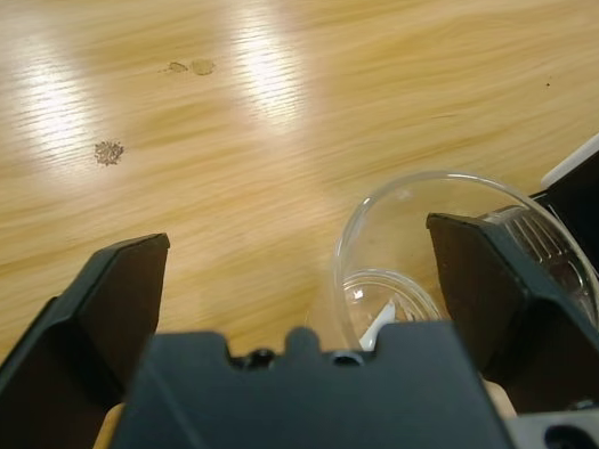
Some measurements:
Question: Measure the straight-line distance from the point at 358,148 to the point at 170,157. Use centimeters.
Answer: about 11 cm

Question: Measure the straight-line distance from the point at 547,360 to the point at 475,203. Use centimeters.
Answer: about 14 cm

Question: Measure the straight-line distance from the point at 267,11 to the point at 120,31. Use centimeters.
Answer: about 10 cm

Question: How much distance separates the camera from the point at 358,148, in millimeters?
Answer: about 209 mm

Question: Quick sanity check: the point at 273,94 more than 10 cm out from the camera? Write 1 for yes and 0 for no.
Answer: 1

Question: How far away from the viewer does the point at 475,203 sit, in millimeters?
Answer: about 200 mm

